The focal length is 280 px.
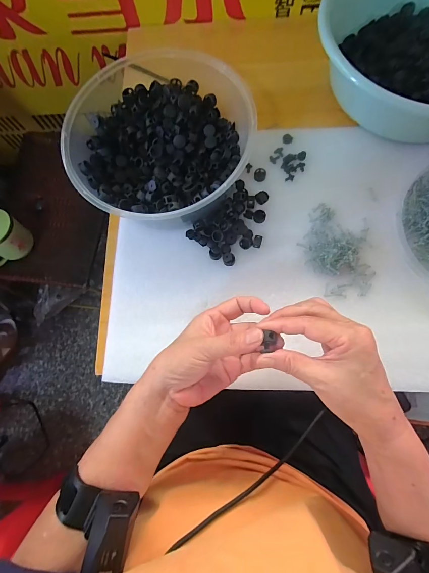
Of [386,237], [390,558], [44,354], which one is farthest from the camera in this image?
[44,354]

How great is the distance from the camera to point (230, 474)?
1.134 feet

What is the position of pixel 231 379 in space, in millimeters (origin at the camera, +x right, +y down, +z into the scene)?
(18, 99, 305)

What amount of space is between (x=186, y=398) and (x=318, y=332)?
0.140 meters

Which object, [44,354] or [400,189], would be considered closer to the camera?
[400,189]

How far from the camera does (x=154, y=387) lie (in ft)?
0.901

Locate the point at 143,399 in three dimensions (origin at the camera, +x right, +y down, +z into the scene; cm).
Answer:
(-6.9, 10.9, 27.4)

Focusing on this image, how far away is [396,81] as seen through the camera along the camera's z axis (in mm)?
415

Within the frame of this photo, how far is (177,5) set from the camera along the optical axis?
502mm

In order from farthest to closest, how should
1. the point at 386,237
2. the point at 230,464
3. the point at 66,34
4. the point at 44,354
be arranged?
the point at 44,354
the point at 66,34
the point at 386,237
the point at 230,464

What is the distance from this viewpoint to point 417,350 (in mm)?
375

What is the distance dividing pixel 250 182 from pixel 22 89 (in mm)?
683

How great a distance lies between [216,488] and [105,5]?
2.568 ft

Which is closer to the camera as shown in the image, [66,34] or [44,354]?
[66,34]

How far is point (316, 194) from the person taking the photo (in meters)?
0.423

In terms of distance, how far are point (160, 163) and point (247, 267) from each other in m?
0.190

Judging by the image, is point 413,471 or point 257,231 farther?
point 257,231

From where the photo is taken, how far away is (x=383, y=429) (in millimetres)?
234

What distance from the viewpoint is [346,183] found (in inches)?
16.62

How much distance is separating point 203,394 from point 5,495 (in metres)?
1.033

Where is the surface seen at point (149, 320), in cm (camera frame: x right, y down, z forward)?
(-9.3, 4.8, 40.5)

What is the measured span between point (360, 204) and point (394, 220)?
5.1cm

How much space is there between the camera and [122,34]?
21.85 inches
